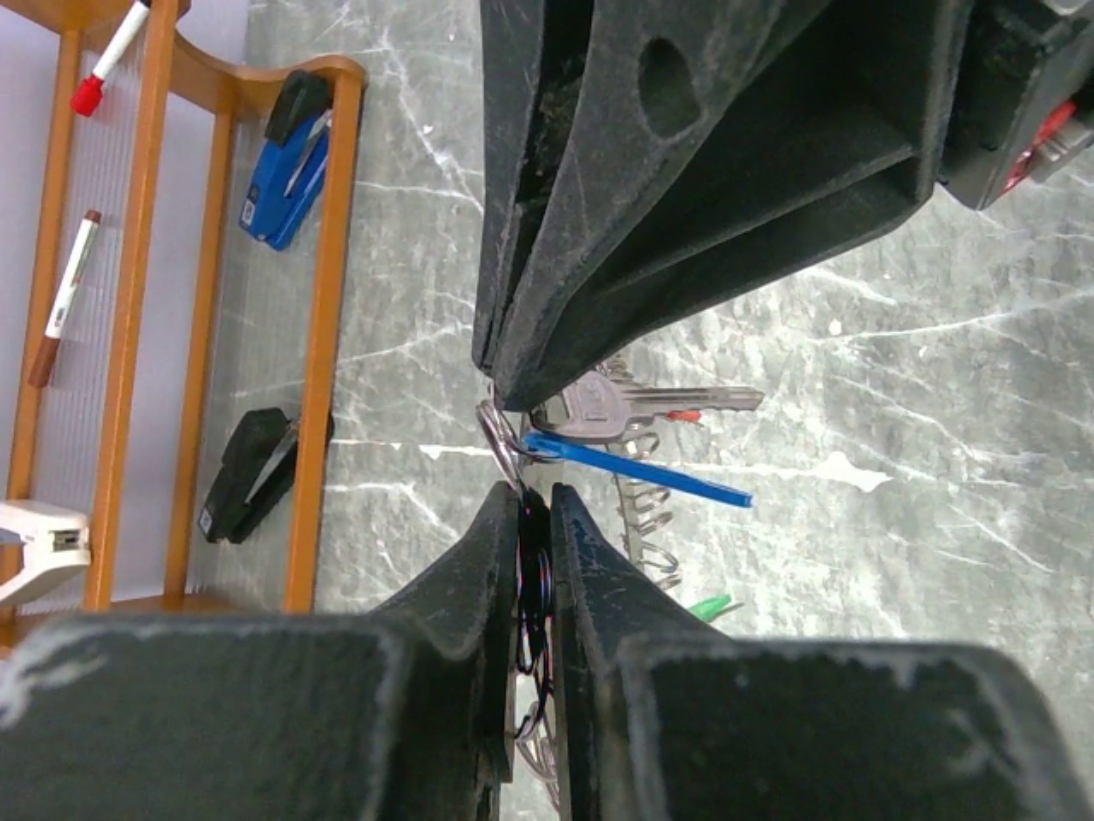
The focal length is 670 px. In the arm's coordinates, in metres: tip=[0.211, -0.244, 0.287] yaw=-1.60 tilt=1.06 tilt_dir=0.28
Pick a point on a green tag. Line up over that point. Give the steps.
Green tag: pixel (711, 606)
Spot straight below the gripper: (550, 499)
Gap right in the image ~ -0.042 m (measured parallel to the ground, though from here the point appears right of the landing spot)
Gap up in the image ~ -0.067 m
Image right, in the arm's axes = (cos(yaw), sin(yaw)) = (cos(-1.60), sin(-1.60)) = (-0.029, -1.000)
Image up, in the arm's axes = (-sin(yaw), cos(yaw)) = (1.000, -0.029)
Move = gap right * image right + gap up * image up = -0.042 * (-0.029, -1.000) + (-0.067) * (1.000, -0.029) = (-0.066, 0.044) m
Target = tip + move = (0.211, -0.244) + (-0.066, 0.044) = (0.145, -0.200) m
Length of the move = sqrt((-0.066)**2 + 0.044**2) = 0.079 m
Lined up to begin with (within 0.02 m)? 0.079 >= 0.02, so no
